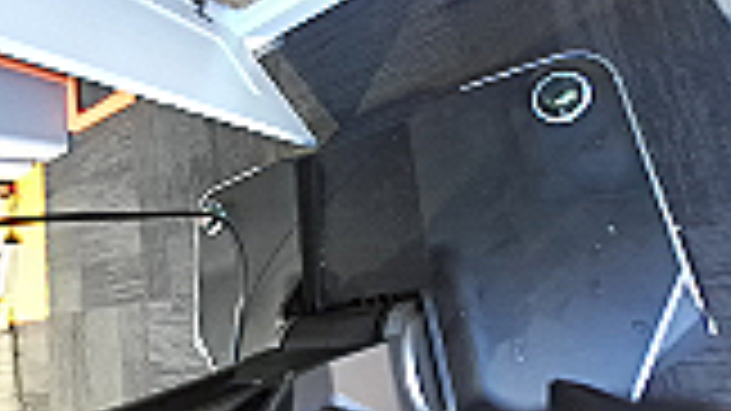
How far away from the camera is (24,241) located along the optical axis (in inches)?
60.76

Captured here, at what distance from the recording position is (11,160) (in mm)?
1430

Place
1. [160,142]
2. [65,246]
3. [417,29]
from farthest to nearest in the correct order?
1. [65,246]
2. [160,142]
3. [417,29]

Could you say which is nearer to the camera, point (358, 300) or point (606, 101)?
point (606, 101)

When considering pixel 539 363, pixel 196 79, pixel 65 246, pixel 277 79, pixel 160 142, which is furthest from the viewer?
pixel 65 246

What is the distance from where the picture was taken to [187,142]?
111.1 centimetres

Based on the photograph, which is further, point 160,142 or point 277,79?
point 160,142

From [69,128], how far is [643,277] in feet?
5.65

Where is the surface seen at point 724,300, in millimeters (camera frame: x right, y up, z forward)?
(520, -138, 581)

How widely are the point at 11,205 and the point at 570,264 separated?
207.1 cm

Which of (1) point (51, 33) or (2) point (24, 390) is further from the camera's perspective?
(2) point (24, 390)

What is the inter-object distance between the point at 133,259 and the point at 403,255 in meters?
1.03

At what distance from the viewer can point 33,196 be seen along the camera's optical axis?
152.7cm

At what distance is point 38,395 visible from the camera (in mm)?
1406

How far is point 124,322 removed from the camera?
3.934ft

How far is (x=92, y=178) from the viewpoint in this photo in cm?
133.4

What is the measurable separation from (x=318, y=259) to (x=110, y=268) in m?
1.01

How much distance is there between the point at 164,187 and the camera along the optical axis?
114.4 centimetres

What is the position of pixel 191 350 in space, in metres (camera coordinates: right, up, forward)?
(-0.475, -0.395, 1.061)

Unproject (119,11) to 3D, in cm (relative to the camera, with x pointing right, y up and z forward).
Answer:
(-38.2, 30.1, 59.9)

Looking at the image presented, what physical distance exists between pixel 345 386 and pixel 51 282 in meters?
1.59

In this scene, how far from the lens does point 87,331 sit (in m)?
1.28

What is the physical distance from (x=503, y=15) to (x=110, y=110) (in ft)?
4.04
